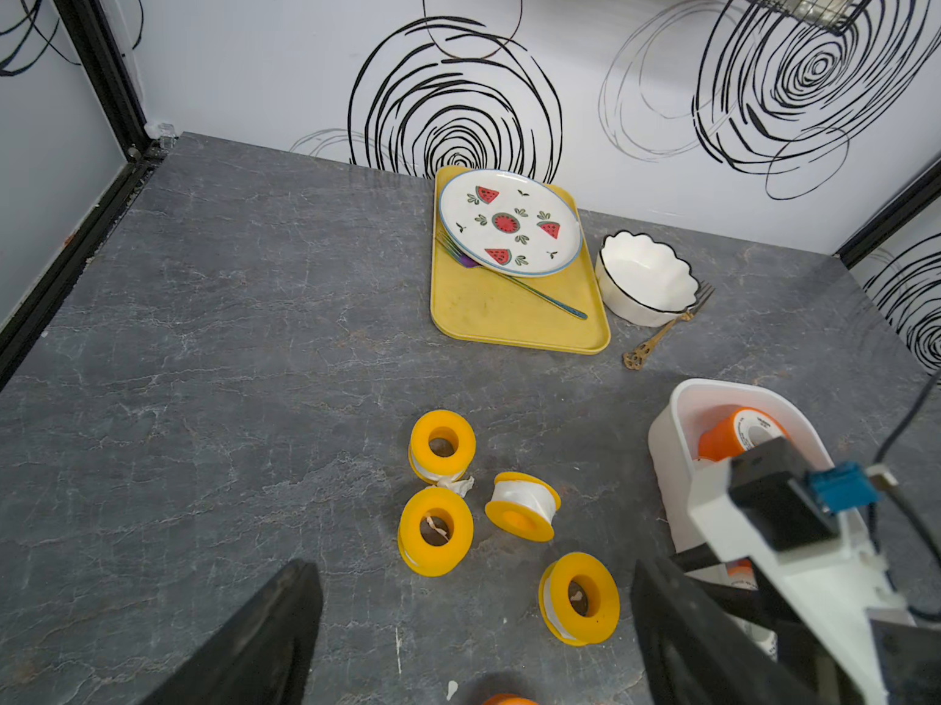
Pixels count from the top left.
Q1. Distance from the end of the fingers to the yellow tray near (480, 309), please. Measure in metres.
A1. 0.400 metres

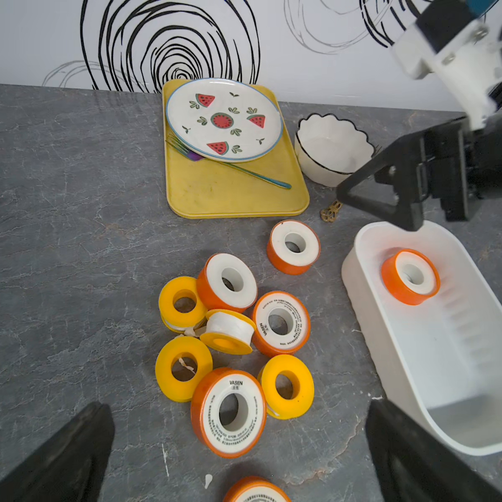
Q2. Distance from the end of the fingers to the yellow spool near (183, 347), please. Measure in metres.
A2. 0.214 metres

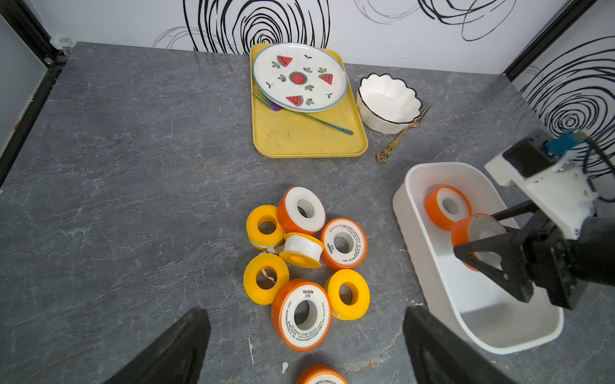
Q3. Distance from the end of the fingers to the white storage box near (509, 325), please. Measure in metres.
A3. 0.374 metres

